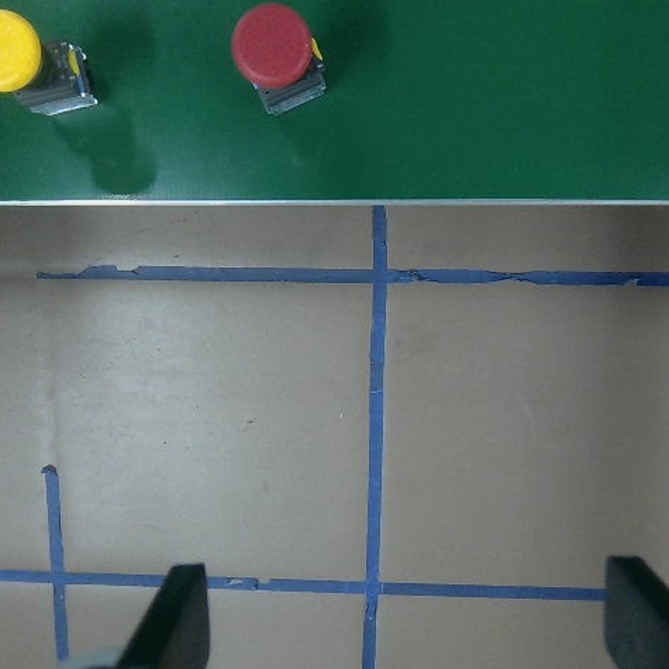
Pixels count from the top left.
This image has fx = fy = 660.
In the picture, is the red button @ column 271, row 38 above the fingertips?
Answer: yes
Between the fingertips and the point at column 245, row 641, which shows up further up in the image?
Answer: the fingertips
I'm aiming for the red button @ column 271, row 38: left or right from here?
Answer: left
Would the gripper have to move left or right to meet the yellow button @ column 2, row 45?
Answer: left
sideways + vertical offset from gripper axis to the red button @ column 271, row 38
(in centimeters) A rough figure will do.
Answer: left: 5 centimeters, up: 19 centimeters
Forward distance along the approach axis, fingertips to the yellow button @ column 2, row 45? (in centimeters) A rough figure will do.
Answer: 18 centimeters
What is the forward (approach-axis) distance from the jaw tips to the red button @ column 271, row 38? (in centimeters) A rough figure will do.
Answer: 19 centimeters
